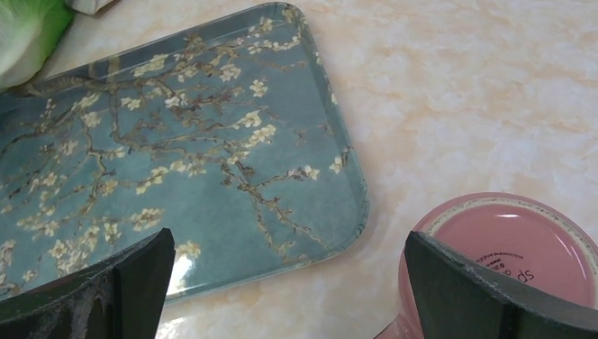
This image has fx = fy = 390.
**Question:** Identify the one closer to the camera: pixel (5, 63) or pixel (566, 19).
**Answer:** Pixel (566, 19).

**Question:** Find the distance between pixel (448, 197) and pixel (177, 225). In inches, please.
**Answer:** Approx. 8.9 in.

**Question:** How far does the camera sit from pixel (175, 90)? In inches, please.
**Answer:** Approx. 16.6 in.

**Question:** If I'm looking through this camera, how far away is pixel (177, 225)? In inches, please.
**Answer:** Approx. 13.2 in.

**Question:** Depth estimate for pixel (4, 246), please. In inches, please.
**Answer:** Approx. 14.3 in.

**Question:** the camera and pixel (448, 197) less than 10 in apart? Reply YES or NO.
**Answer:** NO.

